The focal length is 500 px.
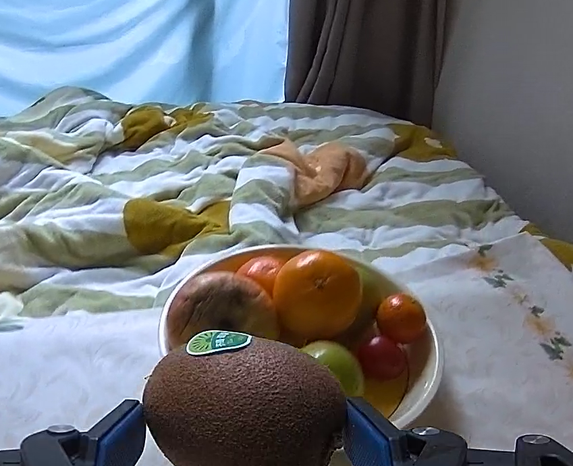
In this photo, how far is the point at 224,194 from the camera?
2.903 ft

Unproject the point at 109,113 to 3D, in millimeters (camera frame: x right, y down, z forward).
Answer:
(-419, -296, 1143)

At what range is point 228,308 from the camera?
29.8 centimetres

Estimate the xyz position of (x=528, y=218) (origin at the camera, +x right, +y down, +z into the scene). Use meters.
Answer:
(0.590, -0.049, 1.128)

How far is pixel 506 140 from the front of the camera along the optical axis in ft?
3.865

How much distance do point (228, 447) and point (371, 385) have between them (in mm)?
232

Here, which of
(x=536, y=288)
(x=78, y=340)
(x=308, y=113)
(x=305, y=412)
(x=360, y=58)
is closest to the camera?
(x=305, y=412)

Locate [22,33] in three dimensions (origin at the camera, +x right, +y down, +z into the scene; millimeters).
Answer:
(-746, -607, 1243)

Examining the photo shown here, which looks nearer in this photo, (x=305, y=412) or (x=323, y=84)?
(x=305, y=412)

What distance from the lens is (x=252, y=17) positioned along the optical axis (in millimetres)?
1461

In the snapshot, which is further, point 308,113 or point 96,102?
point 308,113

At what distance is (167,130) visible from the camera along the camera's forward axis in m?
1.097

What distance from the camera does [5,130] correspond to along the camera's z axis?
3.444 ft

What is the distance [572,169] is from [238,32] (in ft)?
3.365

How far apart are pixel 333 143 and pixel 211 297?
824 mm

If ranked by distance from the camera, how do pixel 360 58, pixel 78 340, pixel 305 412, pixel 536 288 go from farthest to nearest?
pixel 360 58 > pixel 536 288 > pixel 78 340 > pixel 305 412

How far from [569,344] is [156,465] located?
0.363 metres

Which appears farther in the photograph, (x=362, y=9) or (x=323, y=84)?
(x=323, y=84)

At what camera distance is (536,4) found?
98.5cm

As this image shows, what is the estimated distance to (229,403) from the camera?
4.68 inches

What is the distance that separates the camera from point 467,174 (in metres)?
1.035

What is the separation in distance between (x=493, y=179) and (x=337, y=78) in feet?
1.770

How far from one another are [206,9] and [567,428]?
142.2 centimetres
